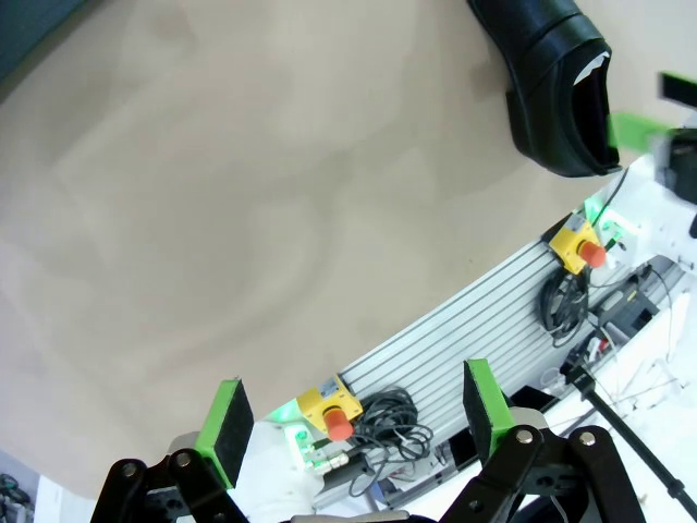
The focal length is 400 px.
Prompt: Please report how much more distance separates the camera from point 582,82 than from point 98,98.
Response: around 4.8 cm

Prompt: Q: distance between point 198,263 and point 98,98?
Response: around 15.4 cm

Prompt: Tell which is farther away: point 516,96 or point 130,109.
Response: point 516,96

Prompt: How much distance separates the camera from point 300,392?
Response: around 41.4 cm

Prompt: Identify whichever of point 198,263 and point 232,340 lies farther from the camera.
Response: point 232,340

